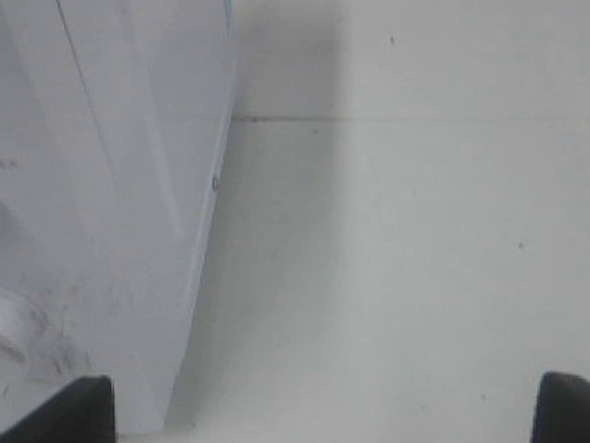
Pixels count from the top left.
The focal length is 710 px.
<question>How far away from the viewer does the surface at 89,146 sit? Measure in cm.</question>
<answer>roughly 23.3 centimeters</answer>
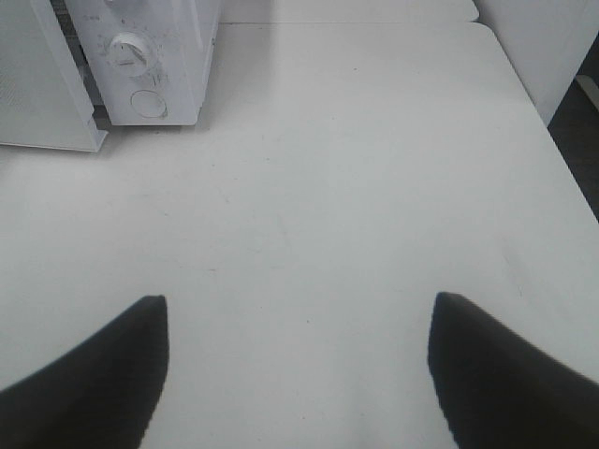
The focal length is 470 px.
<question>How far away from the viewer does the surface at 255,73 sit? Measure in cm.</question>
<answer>roughly 61.2 centimeters</answer>
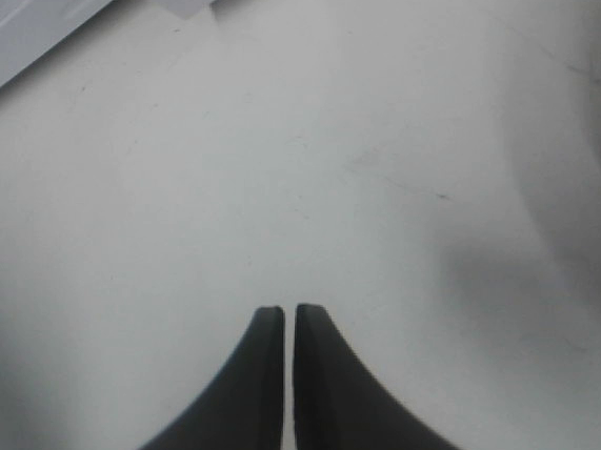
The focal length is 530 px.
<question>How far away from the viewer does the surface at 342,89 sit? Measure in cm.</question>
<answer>roughly 21.6 centimeters</answer>
